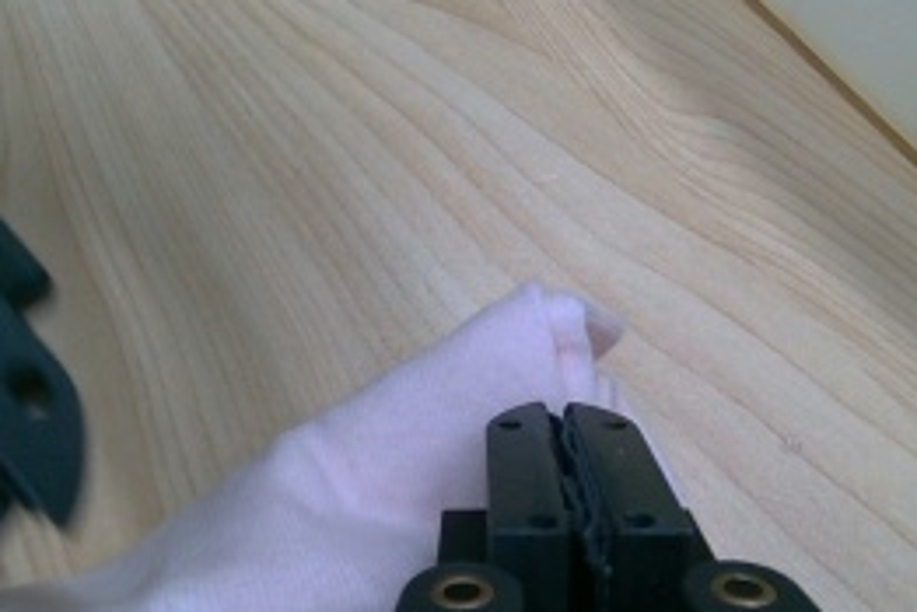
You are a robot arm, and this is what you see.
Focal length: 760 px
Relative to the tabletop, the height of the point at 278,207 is 0.0 centimetres.
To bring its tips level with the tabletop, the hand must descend 2.1 centimetres.
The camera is 12.0 centimetres above the tabletop.
